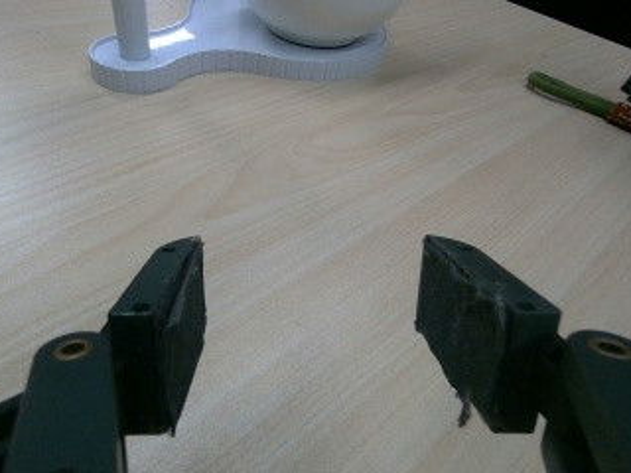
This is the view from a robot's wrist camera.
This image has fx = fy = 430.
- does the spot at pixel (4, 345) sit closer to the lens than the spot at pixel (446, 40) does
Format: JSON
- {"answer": true}
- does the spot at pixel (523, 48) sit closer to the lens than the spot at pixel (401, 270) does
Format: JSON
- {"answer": false}
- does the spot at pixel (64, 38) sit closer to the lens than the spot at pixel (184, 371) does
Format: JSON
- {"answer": false}
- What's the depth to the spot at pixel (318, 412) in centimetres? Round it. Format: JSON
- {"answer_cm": 15}
